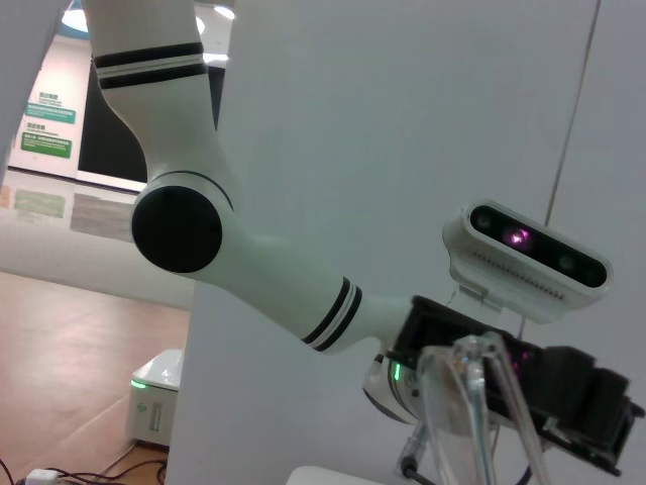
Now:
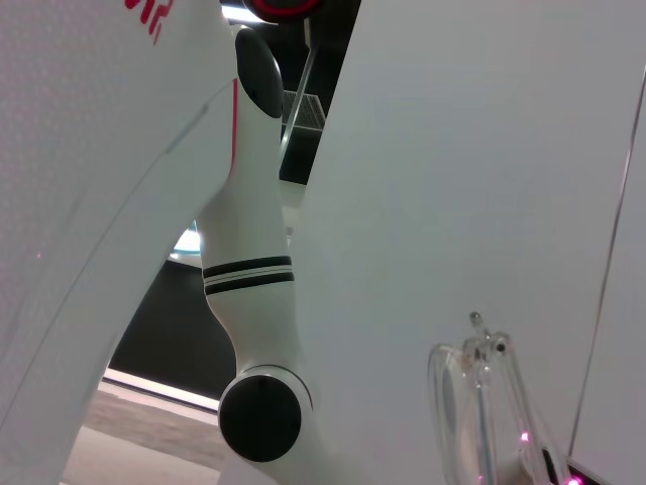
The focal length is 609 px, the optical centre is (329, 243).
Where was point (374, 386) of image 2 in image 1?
[343, 172]
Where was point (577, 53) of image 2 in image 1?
out of view
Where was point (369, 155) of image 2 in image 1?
out of view
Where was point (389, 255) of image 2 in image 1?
[348, 22]
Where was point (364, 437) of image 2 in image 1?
[337, 223]
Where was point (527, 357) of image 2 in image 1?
[504, 124]
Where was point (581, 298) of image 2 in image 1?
[565, 52]
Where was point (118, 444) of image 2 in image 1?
[108, 242]
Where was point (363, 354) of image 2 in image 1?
[329, 139]
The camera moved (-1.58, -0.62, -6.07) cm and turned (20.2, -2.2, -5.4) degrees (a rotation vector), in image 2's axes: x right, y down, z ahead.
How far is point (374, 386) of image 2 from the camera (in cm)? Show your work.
Match in image 1: (343, 172)
Lens distortion: small
With the camera's turn undone = (343, 172) rotated by (-20.2, 2.2, 5.4) degrees = (364, 392)
Disparity in x = 364 - 374 = -10 px
Pixels from centre = 364 - 329 = 35 px
Depth = (focal length * move right - pixels from centre * move ahead) / disparity = (609 * (-1.58) - 35 * (-6.07)) / (-10) = (-962.22 - (-212.45)) / (-10) = -749.77 / (-10) = 75.0 cm
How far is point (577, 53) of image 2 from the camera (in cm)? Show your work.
Match in image 1: out of view, so can't triangulate
Depth by eye ~ 78.0 cm
